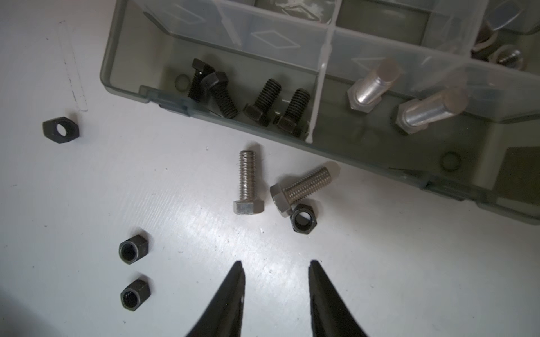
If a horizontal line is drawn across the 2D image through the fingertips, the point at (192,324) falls below it.
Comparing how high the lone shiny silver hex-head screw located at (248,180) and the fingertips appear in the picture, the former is higher.
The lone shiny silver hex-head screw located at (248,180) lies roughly 75 millimetres from the fingertips.
